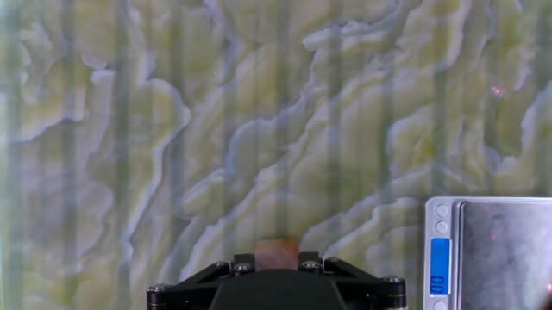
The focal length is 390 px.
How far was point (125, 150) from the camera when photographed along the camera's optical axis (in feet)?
0.966

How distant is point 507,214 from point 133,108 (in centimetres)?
28.9

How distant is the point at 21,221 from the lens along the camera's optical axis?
29.4cm

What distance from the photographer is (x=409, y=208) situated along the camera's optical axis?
0.301 meters

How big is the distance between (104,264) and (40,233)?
0.053 metres

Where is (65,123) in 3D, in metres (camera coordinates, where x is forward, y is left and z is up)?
(0.293, 0.160, 0.028)

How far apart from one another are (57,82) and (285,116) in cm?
17.2

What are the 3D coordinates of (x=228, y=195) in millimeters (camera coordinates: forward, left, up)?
(297, 39, -27)

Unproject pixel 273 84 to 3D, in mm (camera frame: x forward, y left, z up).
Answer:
(296, 4, 58)

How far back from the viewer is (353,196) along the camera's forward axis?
0.300m

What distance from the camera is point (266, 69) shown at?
29.5 cm

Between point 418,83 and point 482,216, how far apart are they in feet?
0.360

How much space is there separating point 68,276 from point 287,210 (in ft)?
0.568

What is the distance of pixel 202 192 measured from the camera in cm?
29.6

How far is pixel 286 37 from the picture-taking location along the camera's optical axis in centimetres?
29.5

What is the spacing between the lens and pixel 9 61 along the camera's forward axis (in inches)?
11.44

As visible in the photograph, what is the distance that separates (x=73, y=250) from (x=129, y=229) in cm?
4.5

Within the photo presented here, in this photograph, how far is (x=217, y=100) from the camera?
0.295 m
